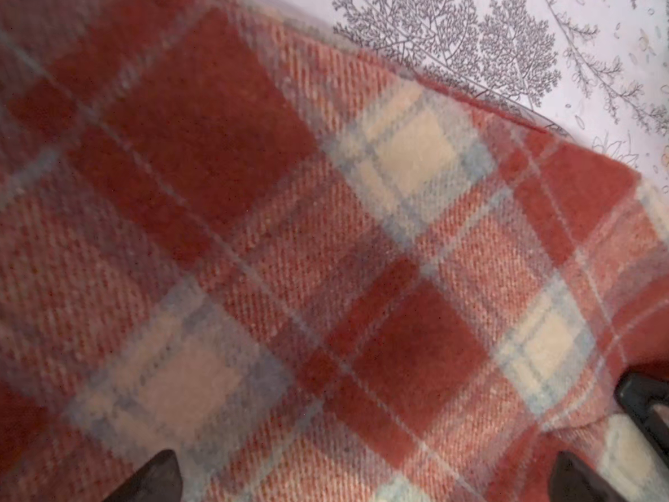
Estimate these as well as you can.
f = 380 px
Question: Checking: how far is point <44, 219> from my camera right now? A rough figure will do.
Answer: Roughly 10 cm

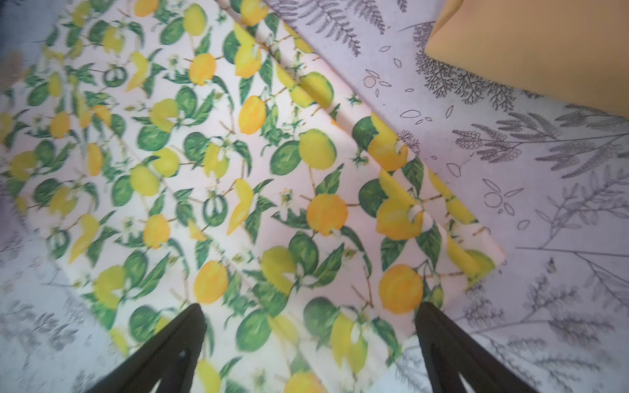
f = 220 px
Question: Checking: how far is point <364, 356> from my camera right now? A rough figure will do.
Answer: Roughly 12 cm

